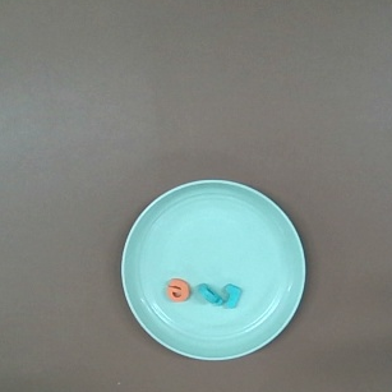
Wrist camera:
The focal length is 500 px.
The real-world width of the green plate at x=211, y=230 is close to 199 mm.
The green plate at x=211, y=230 has a depth from the camera of 546 mm.
